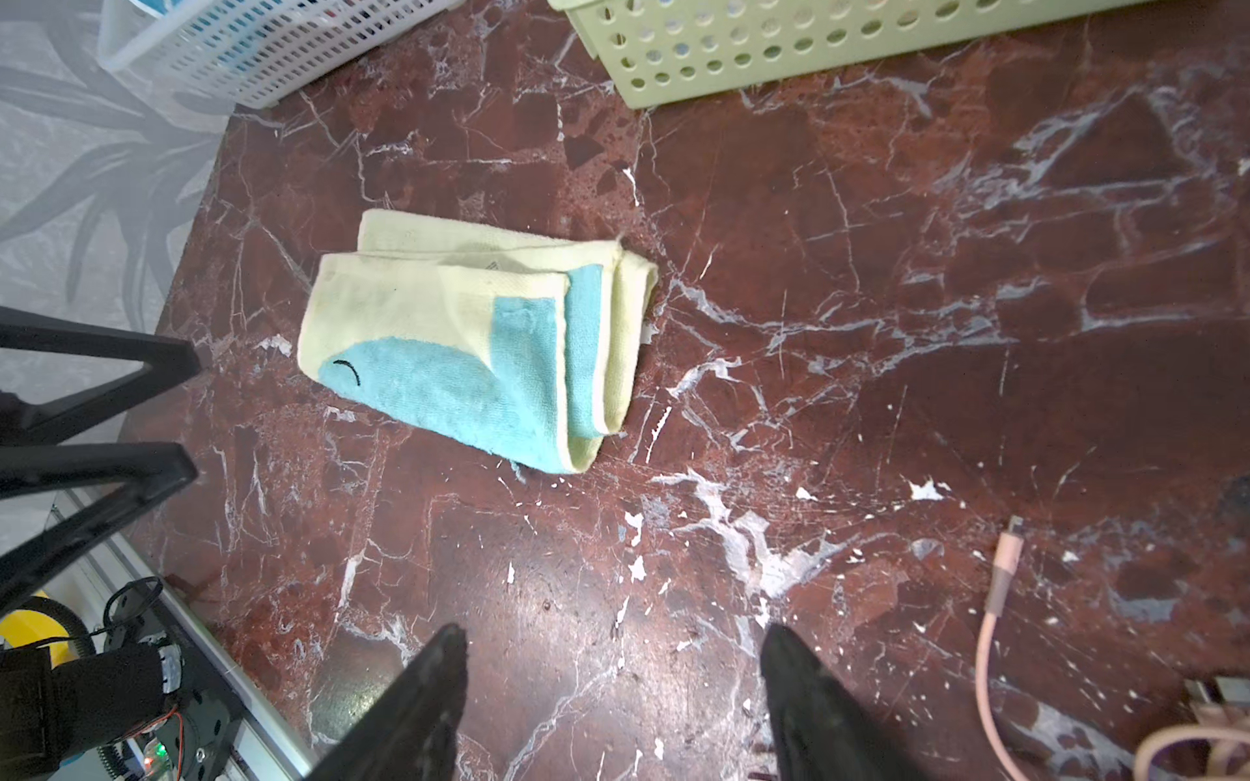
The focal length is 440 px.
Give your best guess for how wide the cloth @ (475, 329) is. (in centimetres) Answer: Looks like 13.8 centimetres.
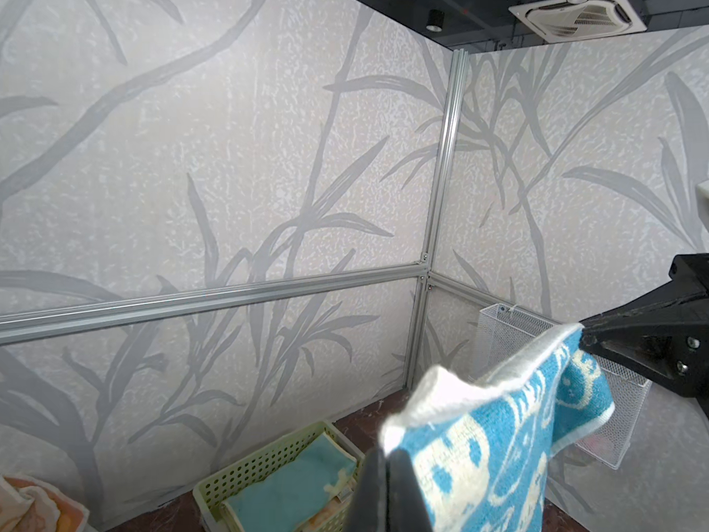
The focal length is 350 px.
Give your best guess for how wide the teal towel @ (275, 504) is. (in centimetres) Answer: Looks like 11.4 centimetres.
